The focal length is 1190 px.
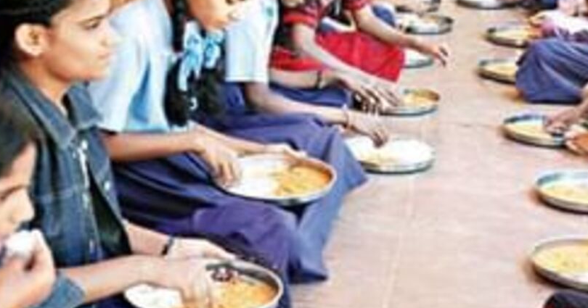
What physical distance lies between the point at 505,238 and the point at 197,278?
1501 millimetres

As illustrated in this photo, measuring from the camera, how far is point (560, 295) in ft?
8.69

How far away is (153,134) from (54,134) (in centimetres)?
78

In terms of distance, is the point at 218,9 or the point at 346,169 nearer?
the point at 218,9

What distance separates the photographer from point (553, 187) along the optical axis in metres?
4.01

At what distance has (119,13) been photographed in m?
3.12

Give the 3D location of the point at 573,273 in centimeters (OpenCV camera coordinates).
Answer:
(78, 34, 333)

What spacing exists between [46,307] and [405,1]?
4.78 metres

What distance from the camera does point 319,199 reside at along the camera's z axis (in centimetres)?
343

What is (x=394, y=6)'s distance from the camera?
6.50m

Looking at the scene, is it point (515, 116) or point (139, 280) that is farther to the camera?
point (515, 116)

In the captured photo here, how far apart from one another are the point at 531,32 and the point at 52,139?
158 inches

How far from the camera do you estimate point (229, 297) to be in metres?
2.67

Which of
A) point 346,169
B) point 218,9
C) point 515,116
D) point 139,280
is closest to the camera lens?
point 139,280

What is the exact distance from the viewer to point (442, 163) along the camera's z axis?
4.36 meters

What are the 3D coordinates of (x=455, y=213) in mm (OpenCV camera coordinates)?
(529, 195, 3891)

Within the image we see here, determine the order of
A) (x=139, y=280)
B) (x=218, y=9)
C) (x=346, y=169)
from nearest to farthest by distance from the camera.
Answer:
(x=139, y=280) < (x=218, y=9) < (x=346, y=169)

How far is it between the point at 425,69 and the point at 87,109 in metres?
3.30

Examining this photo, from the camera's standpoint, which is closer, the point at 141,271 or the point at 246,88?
the point at 141,271

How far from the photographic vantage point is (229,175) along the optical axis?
128 inches

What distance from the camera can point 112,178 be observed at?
284 centimetres

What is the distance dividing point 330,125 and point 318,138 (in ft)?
0.83

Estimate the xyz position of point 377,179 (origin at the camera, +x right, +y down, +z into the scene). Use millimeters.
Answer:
(289, 88, 4135)
